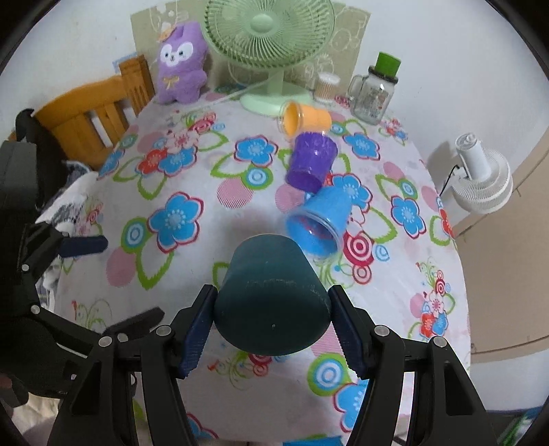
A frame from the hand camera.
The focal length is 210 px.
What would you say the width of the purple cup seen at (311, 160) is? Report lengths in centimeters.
6.1 centimeters
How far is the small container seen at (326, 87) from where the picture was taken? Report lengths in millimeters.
411 millimeters
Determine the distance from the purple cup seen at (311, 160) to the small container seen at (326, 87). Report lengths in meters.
0.301 meters
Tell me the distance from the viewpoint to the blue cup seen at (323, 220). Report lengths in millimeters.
206 millimeters
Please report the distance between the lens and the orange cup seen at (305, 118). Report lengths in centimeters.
31.4 centimeters
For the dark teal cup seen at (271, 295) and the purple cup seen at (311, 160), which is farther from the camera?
the purple cup
